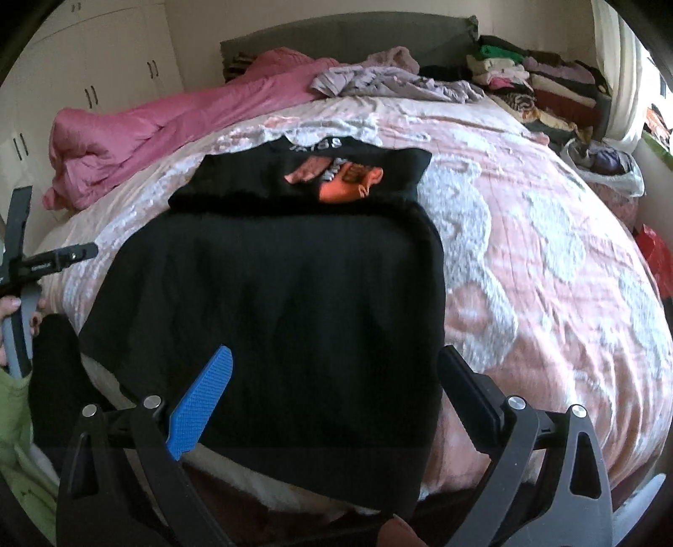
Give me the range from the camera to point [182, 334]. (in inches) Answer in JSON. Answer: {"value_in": 7.9}
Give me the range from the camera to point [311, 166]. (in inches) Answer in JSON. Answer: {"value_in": 13.6}
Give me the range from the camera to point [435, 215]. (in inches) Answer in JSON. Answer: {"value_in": 10.2}
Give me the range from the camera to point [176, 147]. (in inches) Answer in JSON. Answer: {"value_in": 29.8}
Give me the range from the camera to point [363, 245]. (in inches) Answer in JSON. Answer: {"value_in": 9.1}
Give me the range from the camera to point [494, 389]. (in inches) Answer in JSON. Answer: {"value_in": 2.8}
